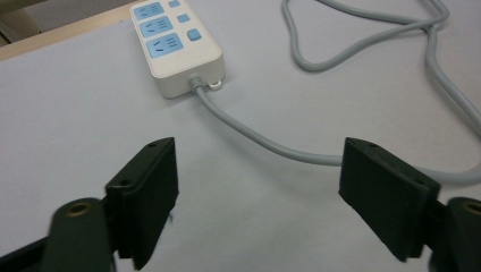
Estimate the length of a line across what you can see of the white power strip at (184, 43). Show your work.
Real span ~ 6.7 cm
Opposite edges: (147, 57), (209, 35)
Apparent span = sqrt((209 - 147)**2 + (57 - 35)**2) = 66 px
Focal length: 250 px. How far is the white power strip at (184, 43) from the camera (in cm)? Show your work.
Depth = focal length * real span / apparent span = 250 * 6.7 / 66 = 25.4 cm
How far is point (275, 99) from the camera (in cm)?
23.6
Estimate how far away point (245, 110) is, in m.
0.230
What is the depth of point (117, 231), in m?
0.070
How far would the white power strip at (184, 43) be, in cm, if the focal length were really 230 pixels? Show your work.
Depth = focal length * real span / apparent span = 230 * 6.7 / 66 = 23.3 cm
